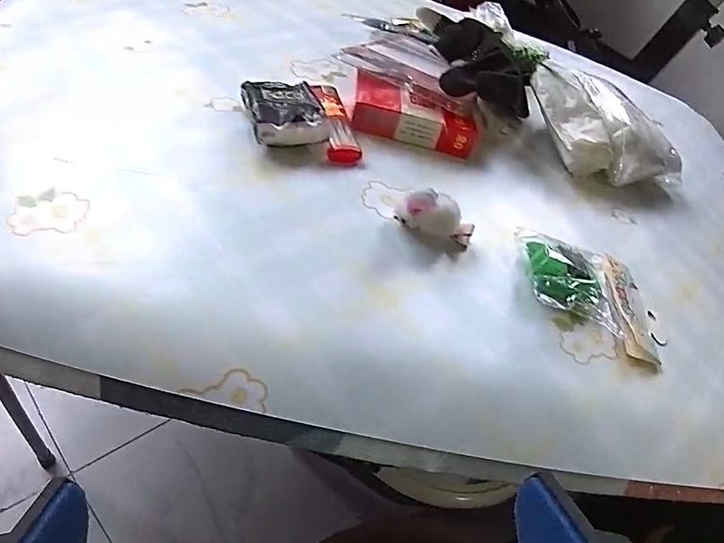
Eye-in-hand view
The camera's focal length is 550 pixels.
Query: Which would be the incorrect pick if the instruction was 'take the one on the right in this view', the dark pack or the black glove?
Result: The dark pack.
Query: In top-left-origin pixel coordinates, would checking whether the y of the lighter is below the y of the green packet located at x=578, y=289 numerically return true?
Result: Yes.
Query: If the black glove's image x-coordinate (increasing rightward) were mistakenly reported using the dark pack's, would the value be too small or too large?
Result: Too small.
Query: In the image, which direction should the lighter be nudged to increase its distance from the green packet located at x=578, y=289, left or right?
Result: Left.
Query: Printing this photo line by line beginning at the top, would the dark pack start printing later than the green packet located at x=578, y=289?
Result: No.
